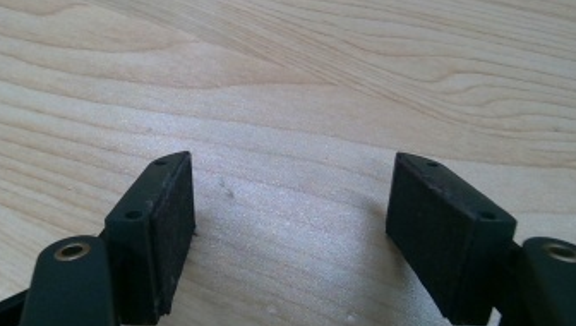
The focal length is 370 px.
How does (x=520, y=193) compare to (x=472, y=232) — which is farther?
(x=520, y=193)

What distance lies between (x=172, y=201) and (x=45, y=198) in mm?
58

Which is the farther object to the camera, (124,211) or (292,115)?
(292,115)

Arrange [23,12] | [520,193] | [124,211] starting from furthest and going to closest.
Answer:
[23,12] > [520,193] > [124,211]

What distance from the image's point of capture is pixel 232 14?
148 millimetres

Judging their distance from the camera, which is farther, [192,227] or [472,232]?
[192,227]

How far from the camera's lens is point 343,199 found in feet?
0.364

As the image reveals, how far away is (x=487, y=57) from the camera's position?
0.146m

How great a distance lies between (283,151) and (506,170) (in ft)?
0.229

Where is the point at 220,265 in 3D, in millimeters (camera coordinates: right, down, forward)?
(-18, 28, 98)

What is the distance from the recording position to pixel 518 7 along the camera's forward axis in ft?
0.532

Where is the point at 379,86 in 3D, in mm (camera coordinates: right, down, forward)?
(32, -27, 135)

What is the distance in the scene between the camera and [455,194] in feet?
0.238

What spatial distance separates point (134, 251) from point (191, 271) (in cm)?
3.8

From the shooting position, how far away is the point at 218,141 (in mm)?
118

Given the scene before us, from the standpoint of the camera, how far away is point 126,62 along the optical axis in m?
0.132

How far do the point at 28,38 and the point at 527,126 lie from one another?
0.184 metres

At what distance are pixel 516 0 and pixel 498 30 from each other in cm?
2.3

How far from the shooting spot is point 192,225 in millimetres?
100

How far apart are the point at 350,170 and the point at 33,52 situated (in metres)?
0.124

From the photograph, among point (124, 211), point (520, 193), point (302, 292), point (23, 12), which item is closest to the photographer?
point (124, 211)

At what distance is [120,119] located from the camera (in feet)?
0.391

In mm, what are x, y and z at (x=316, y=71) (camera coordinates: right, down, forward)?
(10, -33, 136)
